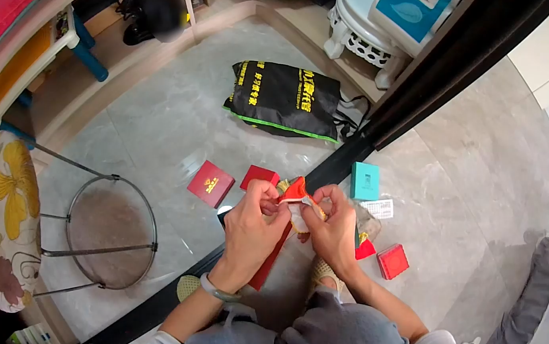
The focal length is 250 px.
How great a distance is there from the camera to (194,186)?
0.63 m

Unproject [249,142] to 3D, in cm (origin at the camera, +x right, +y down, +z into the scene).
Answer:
(-7.2, -8.4, 69.0)

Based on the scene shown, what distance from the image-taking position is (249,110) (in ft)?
1.93

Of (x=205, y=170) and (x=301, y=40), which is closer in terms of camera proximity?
(x=205, y=170)

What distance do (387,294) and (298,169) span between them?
439 mm

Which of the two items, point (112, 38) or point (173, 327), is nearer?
point (173, 327)

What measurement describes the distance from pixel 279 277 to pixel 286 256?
0.06 meters

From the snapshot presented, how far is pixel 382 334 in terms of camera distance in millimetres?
195

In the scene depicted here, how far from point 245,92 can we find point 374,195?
0.45 m

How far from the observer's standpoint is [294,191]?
360 millimetres

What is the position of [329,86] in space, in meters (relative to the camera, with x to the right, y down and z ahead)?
(0.166, -0.258, 0.695)

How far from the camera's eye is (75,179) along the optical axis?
0.60m

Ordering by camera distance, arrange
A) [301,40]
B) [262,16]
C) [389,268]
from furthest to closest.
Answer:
[262,16]
[301,40]
[389,268]

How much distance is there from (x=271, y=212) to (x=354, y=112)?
0.52 meters

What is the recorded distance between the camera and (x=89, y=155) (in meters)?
0.63

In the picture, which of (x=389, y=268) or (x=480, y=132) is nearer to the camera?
(x=389, y=268)

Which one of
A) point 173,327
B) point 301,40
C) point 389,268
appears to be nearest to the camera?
point 173,327

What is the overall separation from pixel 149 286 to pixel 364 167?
0.69m

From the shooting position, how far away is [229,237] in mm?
309

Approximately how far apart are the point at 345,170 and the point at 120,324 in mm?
851

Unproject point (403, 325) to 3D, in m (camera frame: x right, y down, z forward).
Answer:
(0.205, 0.245, 0.294)

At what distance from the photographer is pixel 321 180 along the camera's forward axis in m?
0.67

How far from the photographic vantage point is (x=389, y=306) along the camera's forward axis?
304mm
